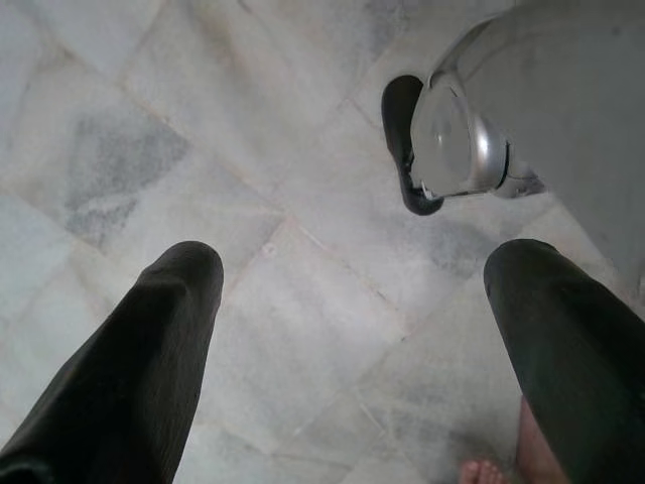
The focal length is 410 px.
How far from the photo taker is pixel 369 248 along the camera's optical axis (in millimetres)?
609

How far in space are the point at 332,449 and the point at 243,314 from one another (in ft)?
0.93

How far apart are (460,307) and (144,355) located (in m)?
0.61

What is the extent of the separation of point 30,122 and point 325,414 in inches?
25.21

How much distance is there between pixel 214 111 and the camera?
570 millimetres

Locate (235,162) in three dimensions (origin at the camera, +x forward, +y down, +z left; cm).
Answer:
(58.7, -11.2, 12.9)

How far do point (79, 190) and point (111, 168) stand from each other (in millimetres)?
66

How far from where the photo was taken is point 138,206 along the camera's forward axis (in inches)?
24.35

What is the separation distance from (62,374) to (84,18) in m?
0.66

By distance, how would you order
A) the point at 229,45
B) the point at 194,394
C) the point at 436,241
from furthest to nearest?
the point at 436,241, the point at 229,45, the point at 194,394

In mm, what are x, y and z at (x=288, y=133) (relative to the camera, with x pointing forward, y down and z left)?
(571, -150, 51)

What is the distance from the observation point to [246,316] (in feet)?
2.15

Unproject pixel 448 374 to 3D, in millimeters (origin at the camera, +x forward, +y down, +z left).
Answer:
(649, 211, -195)

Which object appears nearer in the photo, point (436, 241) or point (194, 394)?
point (194, 394)

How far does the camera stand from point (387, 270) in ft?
2.02

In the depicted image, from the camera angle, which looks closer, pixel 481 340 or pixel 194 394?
pixel 194 394

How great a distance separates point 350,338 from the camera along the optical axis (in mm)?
647

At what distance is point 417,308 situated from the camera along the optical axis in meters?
0.63

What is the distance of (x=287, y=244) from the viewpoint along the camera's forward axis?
2.022 ft

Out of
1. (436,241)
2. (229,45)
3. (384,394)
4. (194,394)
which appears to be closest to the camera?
(194,394)

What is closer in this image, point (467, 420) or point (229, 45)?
point (229, 45)

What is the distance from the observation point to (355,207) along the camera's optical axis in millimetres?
593

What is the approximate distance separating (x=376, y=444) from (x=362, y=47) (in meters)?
0.62
